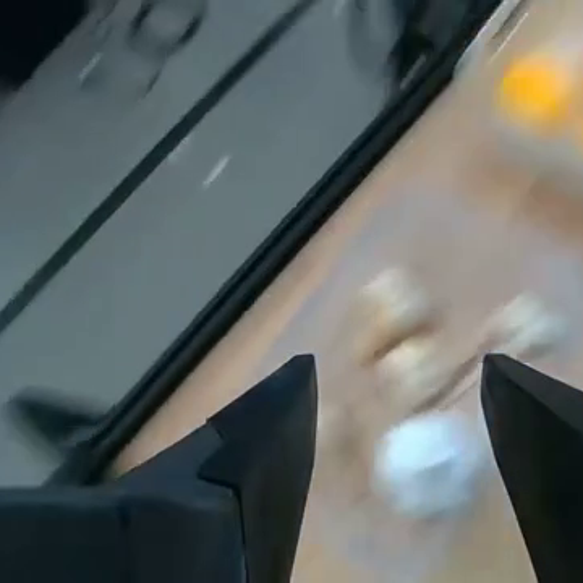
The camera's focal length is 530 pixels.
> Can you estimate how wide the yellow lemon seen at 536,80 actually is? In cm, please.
I'd put it at 5 cm.
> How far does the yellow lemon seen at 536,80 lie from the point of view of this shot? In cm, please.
About 35 cm from the camera.
